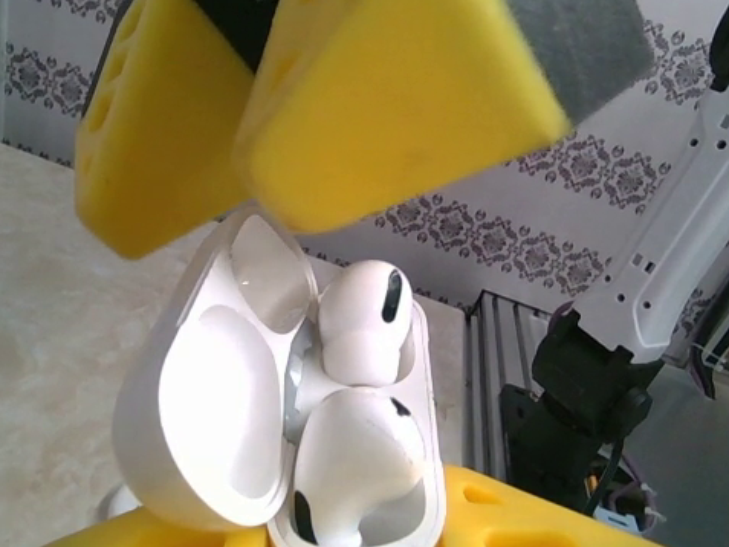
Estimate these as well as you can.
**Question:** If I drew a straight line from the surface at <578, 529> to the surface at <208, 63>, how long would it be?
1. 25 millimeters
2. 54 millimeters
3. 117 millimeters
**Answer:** 3.

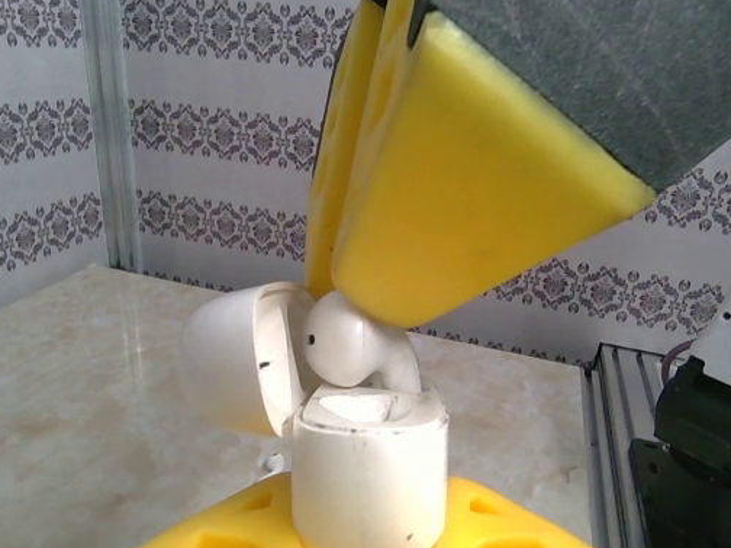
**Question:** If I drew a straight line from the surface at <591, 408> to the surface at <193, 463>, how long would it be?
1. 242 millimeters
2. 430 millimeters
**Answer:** 2.

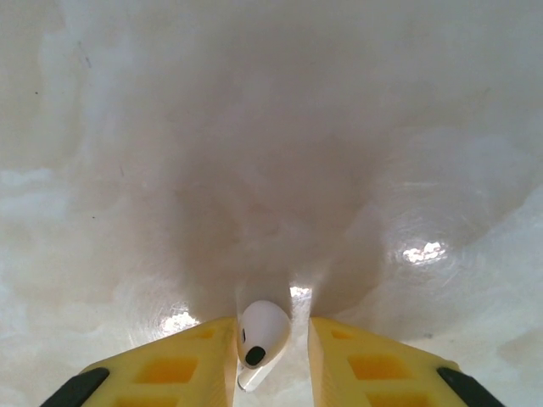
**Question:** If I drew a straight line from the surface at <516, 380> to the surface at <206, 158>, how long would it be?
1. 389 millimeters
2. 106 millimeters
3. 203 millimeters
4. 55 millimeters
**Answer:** 2.

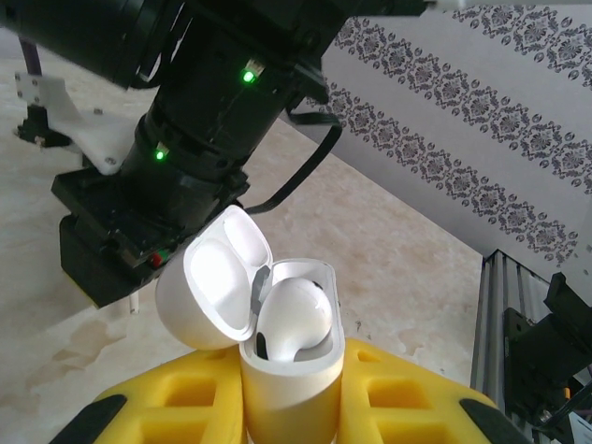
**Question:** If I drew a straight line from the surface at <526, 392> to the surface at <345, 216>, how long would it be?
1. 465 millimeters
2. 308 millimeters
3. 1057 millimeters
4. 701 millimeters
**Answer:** 2.

